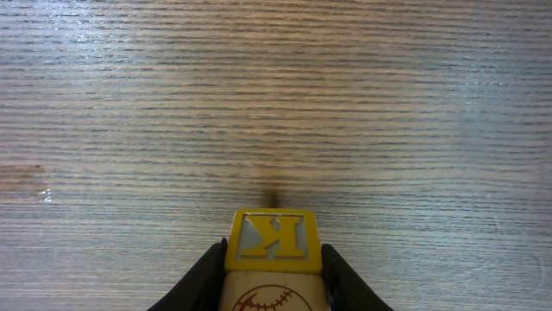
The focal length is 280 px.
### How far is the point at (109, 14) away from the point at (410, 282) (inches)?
approximately 7.0 inches

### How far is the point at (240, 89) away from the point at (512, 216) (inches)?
approximately 5.4 inches

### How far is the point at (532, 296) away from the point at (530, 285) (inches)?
approximately 0.3 inches

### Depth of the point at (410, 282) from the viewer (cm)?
approximately 14.3 centimeters

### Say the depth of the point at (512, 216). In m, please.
approximately 0.129 meters

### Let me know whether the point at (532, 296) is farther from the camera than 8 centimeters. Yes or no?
yes

